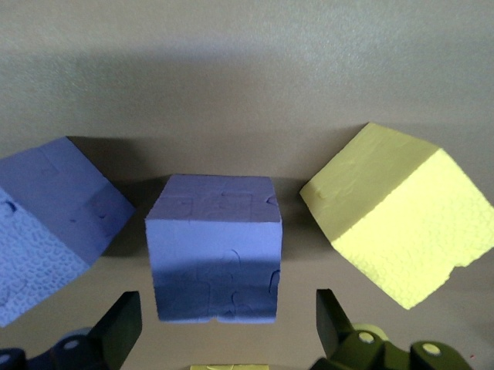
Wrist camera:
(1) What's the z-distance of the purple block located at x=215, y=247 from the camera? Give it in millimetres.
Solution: 132 mm.
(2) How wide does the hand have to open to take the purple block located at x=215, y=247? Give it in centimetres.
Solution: 5.9 cm.
